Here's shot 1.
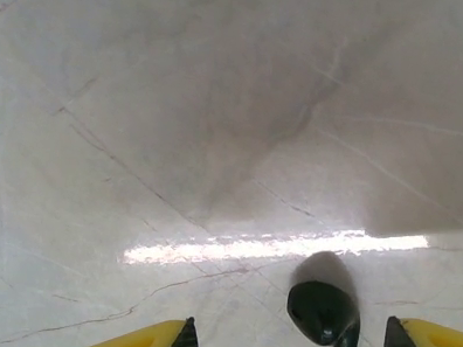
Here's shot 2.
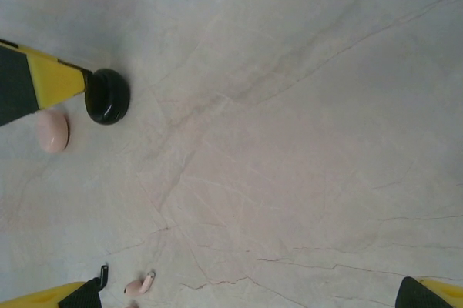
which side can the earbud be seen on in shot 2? left
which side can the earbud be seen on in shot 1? right
